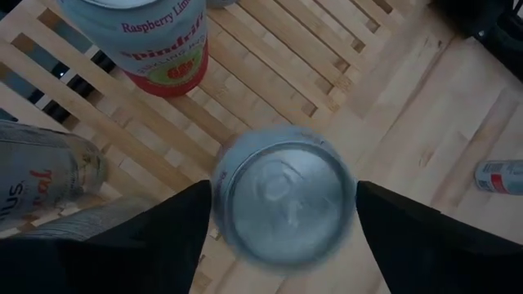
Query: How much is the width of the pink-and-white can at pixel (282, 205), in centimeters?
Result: 5.6 cm
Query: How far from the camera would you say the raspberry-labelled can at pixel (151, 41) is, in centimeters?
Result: 11.8 cm
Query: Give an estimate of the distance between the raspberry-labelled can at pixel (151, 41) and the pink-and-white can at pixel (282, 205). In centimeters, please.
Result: 9.3 cm
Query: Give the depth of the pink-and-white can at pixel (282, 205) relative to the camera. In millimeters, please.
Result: 95 mm
